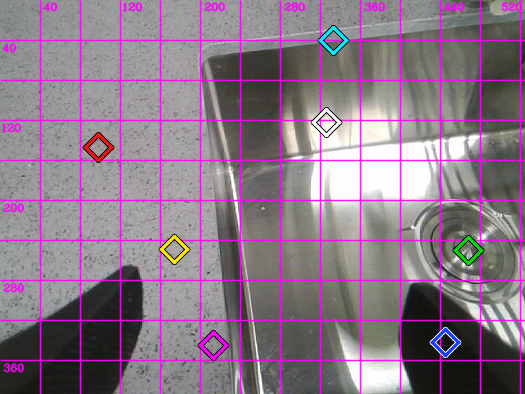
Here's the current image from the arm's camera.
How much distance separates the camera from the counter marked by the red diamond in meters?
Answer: That's 0.323 m.
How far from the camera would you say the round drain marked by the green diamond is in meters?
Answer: Around 0.481 m.
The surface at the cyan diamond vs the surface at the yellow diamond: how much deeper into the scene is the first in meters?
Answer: That's about 0.116 m.
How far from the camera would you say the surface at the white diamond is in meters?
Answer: It's about 0.515 m away.
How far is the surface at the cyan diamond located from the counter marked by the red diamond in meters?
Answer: Estimated: 0.244 m.
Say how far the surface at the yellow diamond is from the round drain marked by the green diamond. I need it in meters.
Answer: ~0.374 m
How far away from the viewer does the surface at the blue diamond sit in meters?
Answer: I'd say 0.087 m.
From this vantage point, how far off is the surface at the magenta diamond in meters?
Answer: Close to 0.253 m.
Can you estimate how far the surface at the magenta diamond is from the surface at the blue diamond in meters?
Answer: It's about 0.192 m.
